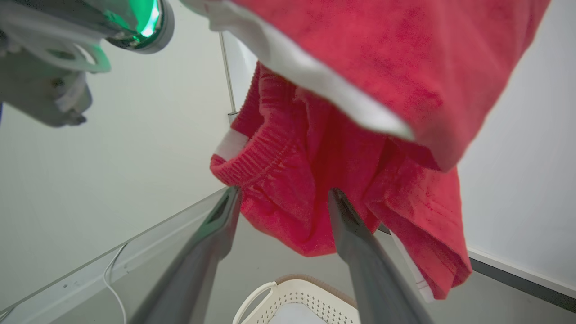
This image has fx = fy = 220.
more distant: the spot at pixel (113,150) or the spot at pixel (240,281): spot at pixel (240,281)
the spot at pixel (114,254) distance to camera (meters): 0.655
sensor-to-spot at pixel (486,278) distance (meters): 0.569
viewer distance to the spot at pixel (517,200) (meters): 0.487
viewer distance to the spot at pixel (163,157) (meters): 0.696
